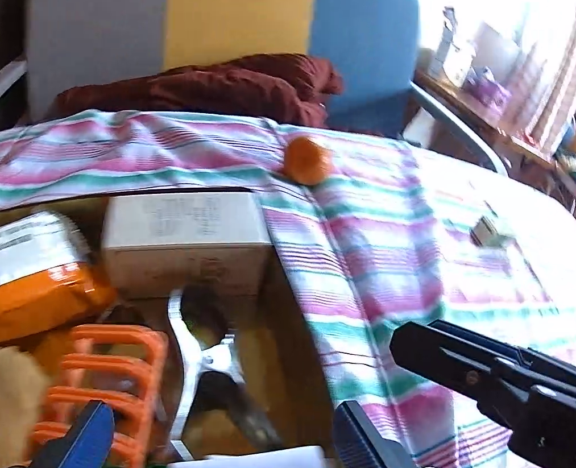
From the camera, how far is the surface at (69,370)?
(A) 22.1 centimeters
(B) 12.6 centimeters
Answer: (B)
Is the surface at (272,312) nearer to the point the photo was taken from than the surface at (371,215)?
(A) No
(B) Yes
Answer: (B)
Give the depth of the surface at (270,222) relative to the camera.
(A) 104.8 centimeters
(B) 55.8 centimeters
(C) 15.8 centimeters
(D) 29.7 centimeters
Answer: (D)
Give me the depth of the surface at (390,379).
(A) 22.5 centimeters
(B) 12.7 centimeters
Answer: (A)
Relative to the camera, is the surface at (246,345) nearer than the surface at (23,268)?
(A) No
(B) Yes
Answer: (A)
